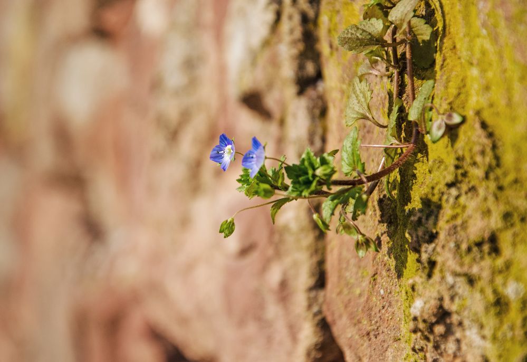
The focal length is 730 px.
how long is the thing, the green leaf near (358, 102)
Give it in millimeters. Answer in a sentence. The maximum extent of the green leaf near (358, 102) is roughly 13 mm.
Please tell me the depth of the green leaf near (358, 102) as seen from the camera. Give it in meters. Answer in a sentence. The green leaf near (358, 102) has a depth from the camera of 0.202 m.
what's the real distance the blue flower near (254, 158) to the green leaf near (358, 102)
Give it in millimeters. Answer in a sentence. As the crow flies, the blue flower near (254, 158) to the green leaf near (358, 102) is 37 mm.
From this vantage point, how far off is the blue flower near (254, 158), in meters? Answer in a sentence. The blue flower near (254, 158) sits 0.184 m from the camera.
